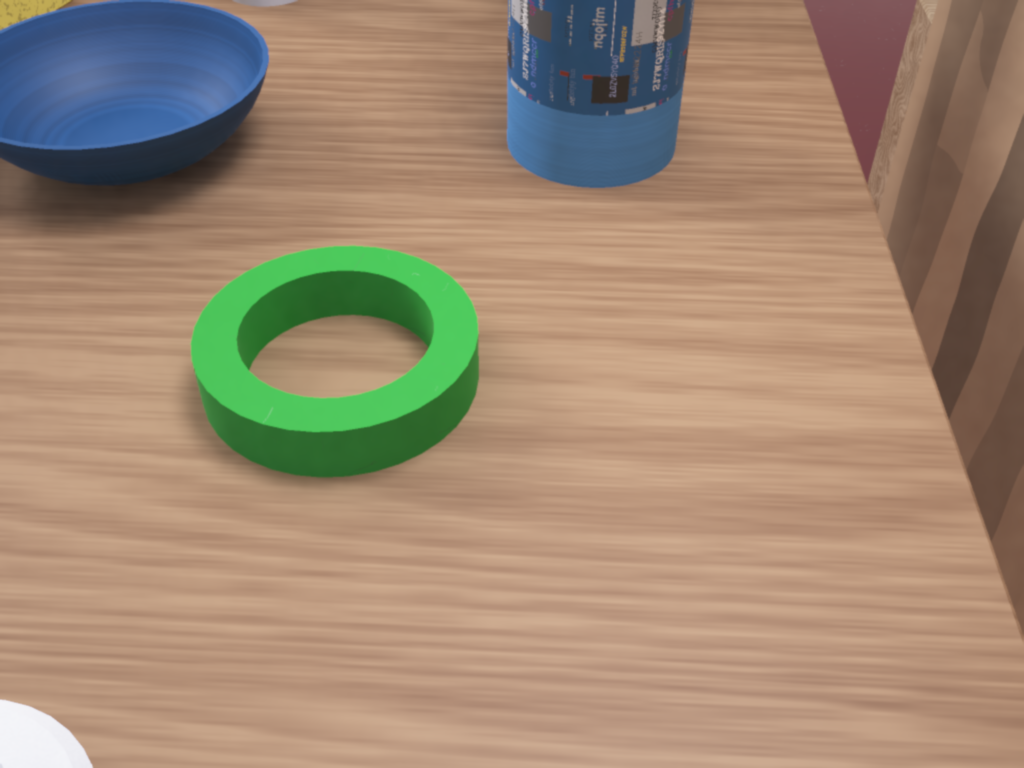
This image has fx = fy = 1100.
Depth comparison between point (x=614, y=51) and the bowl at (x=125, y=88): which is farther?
the bowl at (x=125, y=88)

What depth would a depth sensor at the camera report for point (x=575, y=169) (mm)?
approximately 539 mm

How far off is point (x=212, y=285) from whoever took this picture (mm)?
approximately 485 mm

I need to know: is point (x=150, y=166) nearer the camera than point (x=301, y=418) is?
no

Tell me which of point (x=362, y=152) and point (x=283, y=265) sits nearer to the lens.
point (x=283, y=265)

